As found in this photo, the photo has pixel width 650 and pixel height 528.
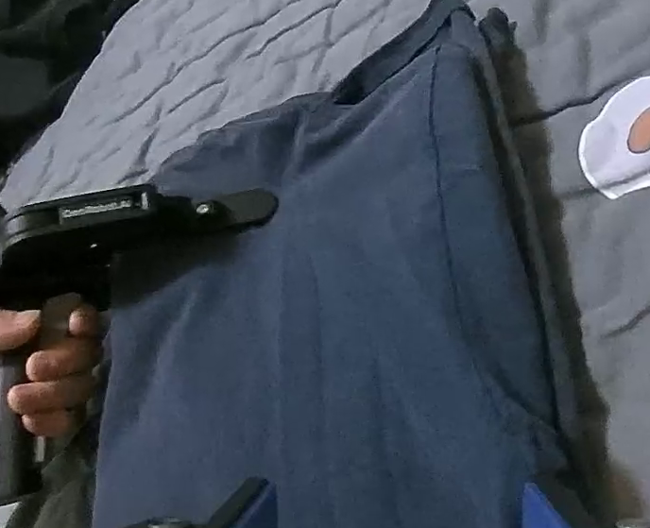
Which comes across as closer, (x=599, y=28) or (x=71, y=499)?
(x=599, y=28)

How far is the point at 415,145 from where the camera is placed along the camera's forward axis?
28.1 centimetres

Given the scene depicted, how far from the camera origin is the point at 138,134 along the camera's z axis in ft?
1.85

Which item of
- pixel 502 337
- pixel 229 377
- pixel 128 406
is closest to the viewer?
pixel 502 337

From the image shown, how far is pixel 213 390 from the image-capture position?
295 millimetres

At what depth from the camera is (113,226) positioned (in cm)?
32.8

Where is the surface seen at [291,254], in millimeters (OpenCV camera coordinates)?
(-15, -4, 307)

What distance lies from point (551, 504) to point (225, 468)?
188mm

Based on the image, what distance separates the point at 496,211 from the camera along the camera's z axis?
0.24 metres

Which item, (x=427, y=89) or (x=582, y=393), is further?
(x=427, y=89)

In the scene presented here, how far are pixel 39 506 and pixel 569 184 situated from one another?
1.149 feet

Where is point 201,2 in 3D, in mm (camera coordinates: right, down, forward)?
(-123, -255, 646)

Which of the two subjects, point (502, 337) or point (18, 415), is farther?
point (18, 415)

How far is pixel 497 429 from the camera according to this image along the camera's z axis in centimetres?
19.8

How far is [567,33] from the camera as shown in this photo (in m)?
0.32

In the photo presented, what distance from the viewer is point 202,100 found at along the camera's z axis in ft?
1.71

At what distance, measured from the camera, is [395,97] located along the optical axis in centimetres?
31.8

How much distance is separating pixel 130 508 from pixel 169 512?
3.1 cm

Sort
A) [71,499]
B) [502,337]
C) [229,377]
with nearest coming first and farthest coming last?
[502,337], [229,377], [71,499]

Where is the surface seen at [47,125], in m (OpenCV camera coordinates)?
(-0.317, -0.161, 0.750)

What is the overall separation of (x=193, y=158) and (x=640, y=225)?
0.25 m

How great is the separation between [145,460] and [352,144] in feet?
0.57

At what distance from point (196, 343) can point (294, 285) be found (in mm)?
58
